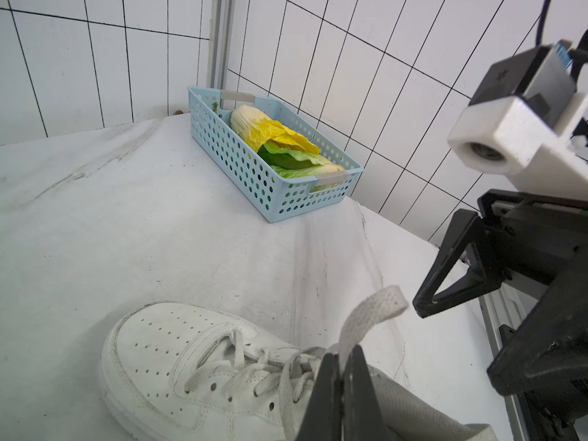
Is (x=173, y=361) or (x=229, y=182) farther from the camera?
(x=229, y=182)

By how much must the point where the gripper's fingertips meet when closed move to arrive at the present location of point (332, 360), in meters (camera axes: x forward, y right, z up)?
(-0.012, -0.001, 0.007)

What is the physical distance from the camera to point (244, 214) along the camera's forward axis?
0.38 meters

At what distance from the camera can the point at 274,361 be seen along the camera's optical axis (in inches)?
6.64

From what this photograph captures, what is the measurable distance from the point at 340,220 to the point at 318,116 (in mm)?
239

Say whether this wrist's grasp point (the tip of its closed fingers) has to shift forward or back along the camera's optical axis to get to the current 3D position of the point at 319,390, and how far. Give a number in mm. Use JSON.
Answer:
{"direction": "back", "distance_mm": 24}

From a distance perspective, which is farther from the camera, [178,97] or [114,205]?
[178,97]

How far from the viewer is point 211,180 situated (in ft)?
1.37

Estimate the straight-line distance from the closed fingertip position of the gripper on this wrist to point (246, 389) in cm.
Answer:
8.3

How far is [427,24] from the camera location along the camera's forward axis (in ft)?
1.31

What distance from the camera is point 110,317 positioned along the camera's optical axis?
237 millimetres

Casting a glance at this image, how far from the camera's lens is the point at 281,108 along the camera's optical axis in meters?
0.56

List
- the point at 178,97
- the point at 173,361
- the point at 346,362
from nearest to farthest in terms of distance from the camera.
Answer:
1. the point at 346,362
2. the point at 173,361
3. the point at 178,97

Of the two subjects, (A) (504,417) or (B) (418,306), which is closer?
(B) (418,306)

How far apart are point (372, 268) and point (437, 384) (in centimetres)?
16.2

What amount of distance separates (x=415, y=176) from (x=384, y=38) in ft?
0.84

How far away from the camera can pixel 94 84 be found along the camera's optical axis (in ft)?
1.40

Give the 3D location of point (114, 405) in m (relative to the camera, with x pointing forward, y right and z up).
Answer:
(0.174, -0.111, -0.109)

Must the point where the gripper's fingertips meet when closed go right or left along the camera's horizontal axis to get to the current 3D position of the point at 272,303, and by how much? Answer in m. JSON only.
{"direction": "left", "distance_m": 0.036}

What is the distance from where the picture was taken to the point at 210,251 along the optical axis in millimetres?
316

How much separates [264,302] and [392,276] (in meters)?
0.21

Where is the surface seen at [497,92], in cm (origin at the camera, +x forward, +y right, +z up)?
(9.7, 8.9, 5.3)

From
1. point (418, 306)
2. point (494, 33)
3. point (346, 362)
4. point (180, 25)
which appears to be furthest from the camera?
point (180, 25)

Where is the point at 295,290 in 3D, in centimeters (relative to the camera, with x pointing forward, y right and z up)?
(31.0, 0.5, -8.2)

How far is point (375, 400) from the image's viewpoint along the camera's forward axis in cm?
6.5

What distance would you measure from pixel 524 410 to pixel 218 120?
56.1 centimetres

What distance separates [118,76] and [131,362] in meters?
0.44
